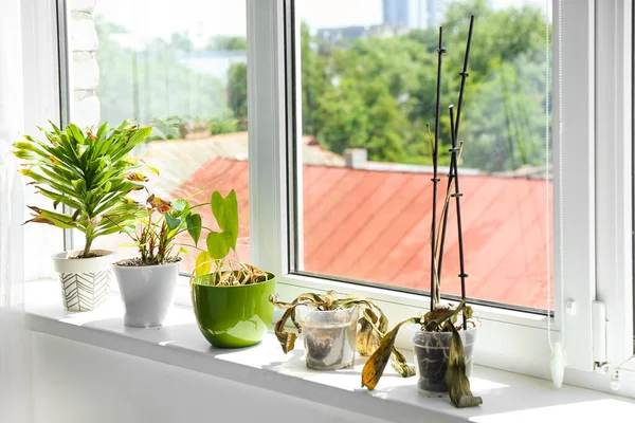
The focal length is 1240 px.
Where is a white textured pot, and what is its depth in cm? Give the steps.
Position in the image: (146, 292)
Opposite edges: (137, 327), (153, 265)
Size in pixels = sqrt((153 - 137)**2 + (327 - 265)**2) = 64 px
True size ~ 12.8 cm
Distance = focal length * true size / size in pixels = 1240 * 12.8 / 64 = 248.0 cm
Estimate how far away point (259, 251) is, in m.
2.559
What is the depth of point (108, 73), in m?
2.848
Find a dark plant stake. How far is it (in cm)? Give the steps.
Position in the image: (438, 313)
Opposite edges: (432, 389), (470, 18)
Size in pixels = sqrt((470 - 432)**2 + (389 - 18)**2) = 373 px
True size ~ 63.1 cm
Distance = focal length * true size / size in pixels = 1240 * 63.1 / 373 = 209.8 cm
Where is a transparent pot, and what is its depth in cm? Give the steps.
Position in the image: (438, 356)
Opposite edges: (417, 385), (474, 327)
Size in pixels = sqrt((474 - 417)**2 + (385 - 327)**2) = 81 px
True size ~ 13.8 cm
Distance = focal length * true size / size in pixels = 1240 * 13.8 / 81 = 211.3 cm
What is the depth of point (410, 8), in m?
2.284
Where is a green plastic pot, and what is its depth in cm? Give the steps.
Position in the image: (233, 311)
Opposite edges: (194, 310), (272, 313)
Size in pixels = sqrt((272 - 194)**2 + (313 - 310)**2) = 78 px
True size ~ 14.7 cm
Distance = focal length * true size / size in pixels = 1240 * 14.7 / 78 = 233.7 cm
